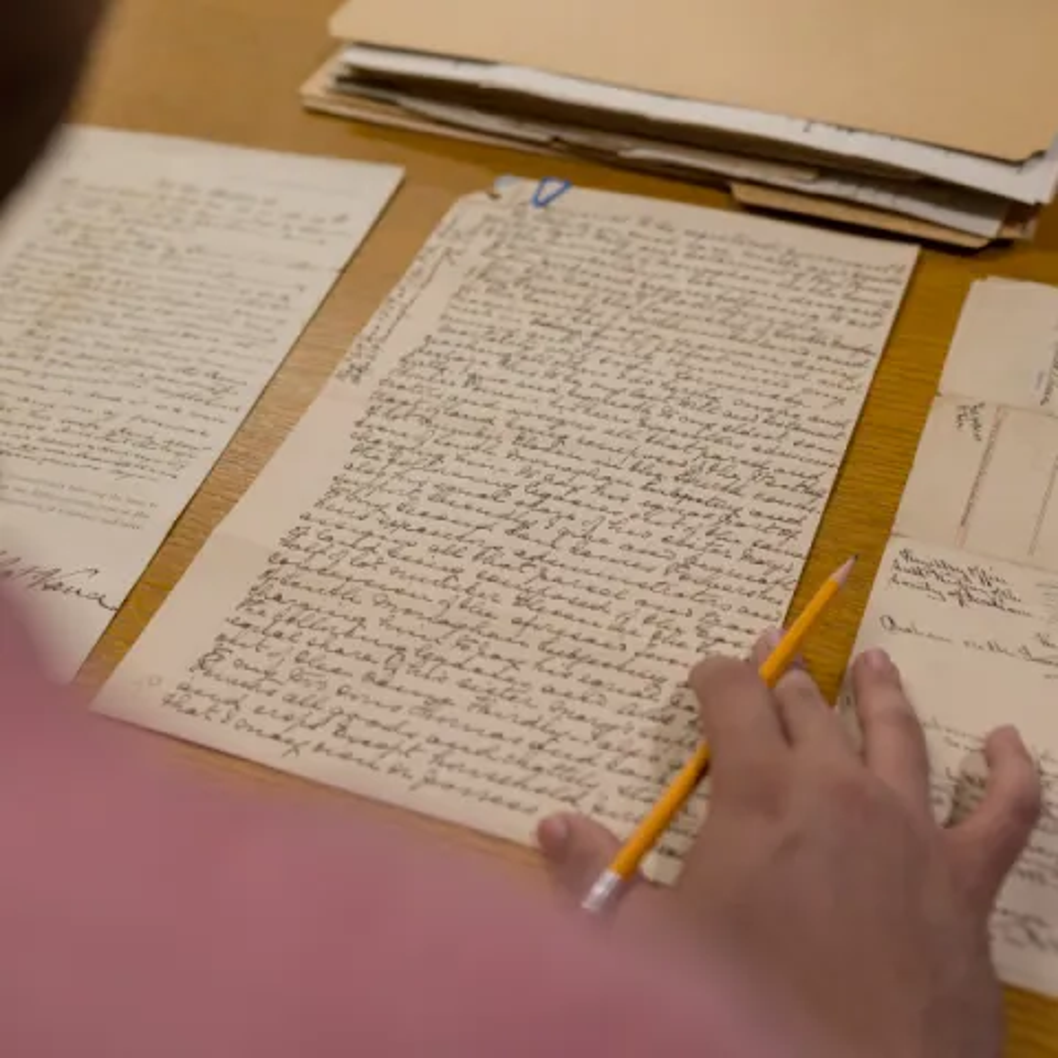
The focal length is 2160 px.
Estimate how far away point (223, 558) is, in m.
0.807
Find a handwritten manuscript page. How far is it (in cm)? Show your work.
Position in the image: (530, 508)
Opposite edges: (232, 752), (880, 243)
Apparent size = √((880 − 232)² + (752 − 243)²) = 824 px
Real size ≈ 30.9 cm
Depth = focal length × real size ÷ apparent size = 2160 × 30.9 ÷ 824 = 81.0 cm
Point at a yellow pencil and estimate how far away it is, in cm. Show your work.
Position in the image: (702, 754)
Opposite edges: (587, 909), (851, 560)
Apparent size = √((851 − 587)² + (909 − 560)²) = 438 px
Real size ≈ 14.0 cm
Depth = focal length × real size ÷ apparent size = 2160 × 14.0 ÷ 438 = 69.0 cm
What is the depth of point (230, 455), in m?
0.849
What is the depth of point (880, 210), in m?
0.917
